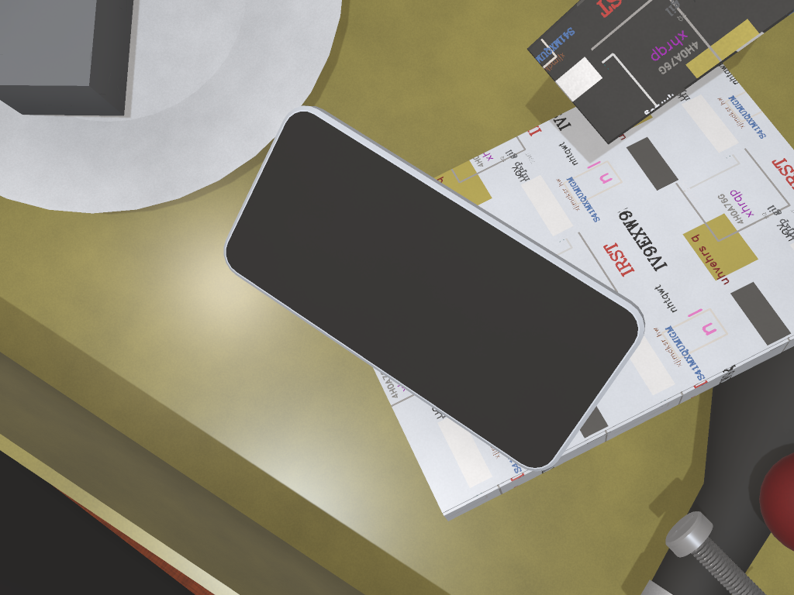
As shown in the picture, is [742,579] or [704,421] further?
[704,421]

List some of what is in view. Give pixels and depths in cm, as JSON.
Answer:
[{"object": "phone", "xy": [431, 288], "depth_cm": 31.9}]

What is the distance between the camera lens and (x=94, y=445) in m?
0.354

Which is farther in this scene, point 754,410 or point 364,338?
point 754,410

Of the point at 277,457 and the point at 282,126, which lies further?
the point at 277,457

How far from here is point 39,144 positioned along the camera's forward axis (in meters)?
0.411

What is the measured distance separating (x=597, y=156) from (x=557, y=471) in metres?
0.145

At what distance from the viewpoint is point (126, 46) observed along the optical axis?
0.412m

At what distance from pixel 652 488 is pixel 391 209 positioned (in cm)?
19.2

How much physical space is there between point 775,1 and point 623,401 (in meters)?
0.154

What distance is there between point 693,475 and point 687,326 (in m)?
0.104

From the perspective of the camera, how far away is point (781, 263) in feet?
1.118

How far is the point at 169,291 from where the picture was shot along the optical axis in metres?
0.415

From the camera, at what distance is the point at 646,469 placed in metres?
0.408

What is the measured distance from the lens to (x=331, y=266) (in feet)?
1.084

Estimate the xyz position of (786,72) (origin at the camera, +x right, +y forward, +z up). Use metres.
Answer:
(0.192, 0.432, 0.111)

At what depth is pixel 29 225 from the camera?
418 mm

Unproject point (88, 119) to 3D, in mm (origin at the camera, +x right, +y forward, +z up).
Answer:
(-147, 420, 85)
